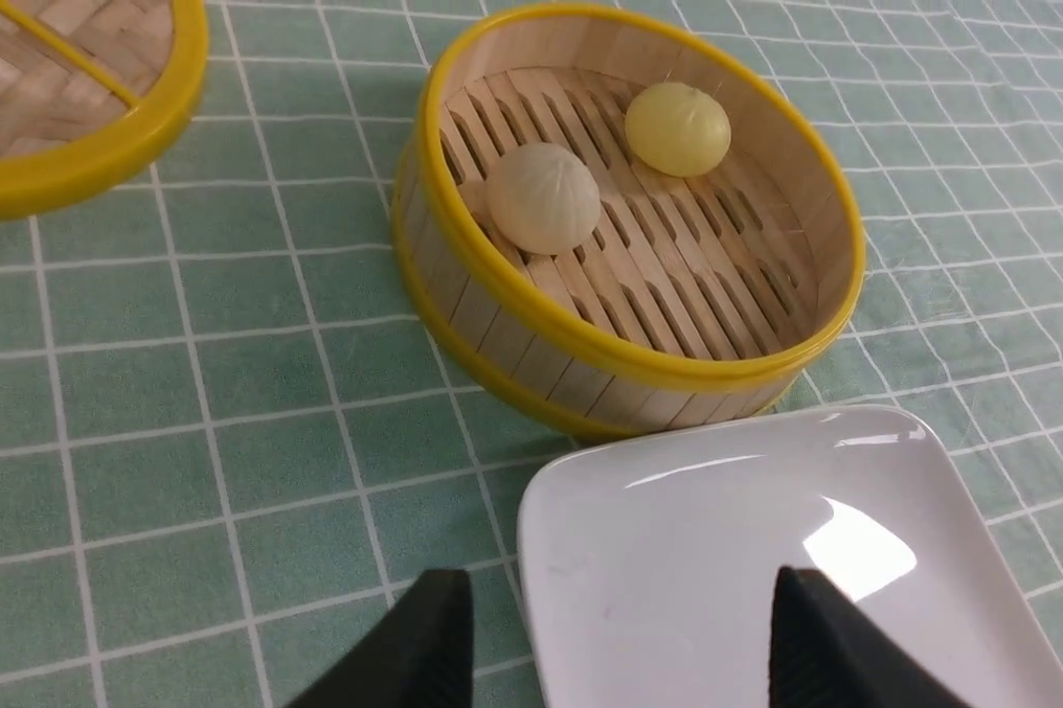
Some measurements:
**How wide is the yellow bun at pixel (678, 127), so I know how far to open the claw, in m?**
0.054 m

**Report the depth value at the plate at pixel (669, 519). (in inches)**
16.2 in

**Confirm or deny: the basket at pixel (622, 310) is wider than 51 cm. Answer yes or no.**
no

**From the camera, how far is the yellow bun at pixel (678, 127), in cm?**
47.2 cm

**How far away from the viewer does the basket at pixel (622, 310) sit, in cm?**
43.9 cm

